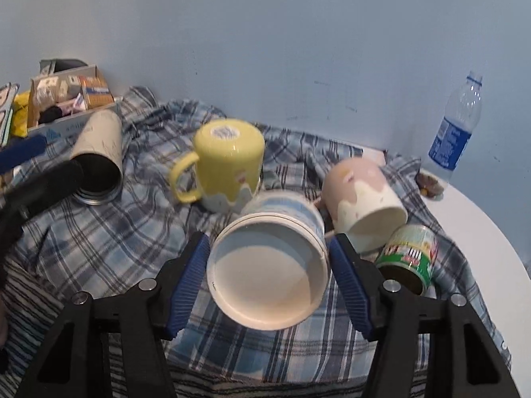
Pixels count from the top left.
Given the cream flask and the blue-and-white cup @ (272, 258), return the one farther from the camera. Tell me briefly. Probably the cream flask.
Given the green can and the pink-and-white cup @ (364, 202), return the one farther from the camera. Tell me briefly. Probably the pink-and-white cup.
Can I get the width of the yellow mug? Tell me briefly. About 9.0 centimeters, judging by the image.
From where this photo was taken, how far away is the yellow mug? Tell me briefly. Maybe 25.5 centimeters.
